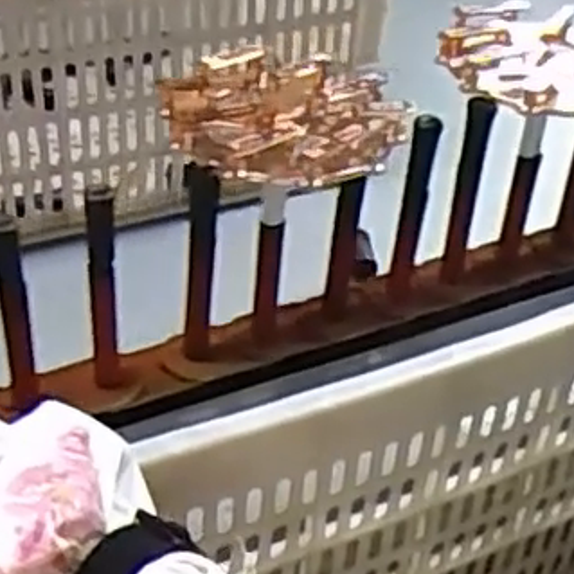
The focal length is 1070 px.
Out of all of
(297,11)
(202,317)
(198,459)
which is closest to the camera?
(198,459)

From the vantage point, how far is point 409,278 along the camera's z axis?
2.481 ft

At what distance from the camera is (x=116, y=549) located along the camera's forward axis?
38.1 cm

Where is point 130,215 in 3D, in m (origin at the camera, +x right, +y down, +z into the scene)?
(-0.122, -0.056, 0.830)

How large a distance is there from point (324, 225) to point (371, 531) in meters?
0.29

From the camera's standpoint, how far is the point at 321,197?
32.76 inches

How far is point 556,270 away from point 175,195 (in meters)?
0.29

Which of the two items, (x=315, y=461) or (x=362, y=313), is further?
(x=362, y=313)

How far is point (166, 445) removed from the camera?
512 mm

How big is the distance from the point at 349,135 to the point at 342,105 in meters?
0.03

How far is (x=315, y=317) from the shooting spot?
2.359 ft

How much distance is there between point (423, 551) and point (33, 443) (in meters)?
0.36

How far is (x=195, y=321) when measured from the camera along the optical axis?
693 millimetres

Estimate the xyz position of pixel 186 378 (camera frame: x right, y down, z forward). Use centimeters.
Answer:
(-6.3, 5.7, 66.6)

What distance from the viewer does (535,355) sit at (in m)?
0.59

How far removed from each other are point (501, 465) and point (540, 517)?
0.09m

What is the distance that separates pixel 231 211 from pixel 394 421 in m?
0.32

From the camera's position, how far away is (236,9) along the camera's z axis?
2.555 feet

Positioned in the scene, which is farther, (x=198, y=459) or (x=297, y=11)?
(x=297, y=11)

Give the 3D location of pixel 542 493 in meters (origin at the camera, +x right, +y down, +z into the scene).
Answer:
(0.163, 0.132, 0.694)

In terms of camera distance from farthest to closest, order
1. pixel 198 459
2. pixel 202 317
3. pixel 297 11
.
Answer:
pixel 297 11 > pixel 202 317 > pixel 198 459

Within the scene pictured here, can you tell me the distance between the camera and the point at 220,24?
2.571ft
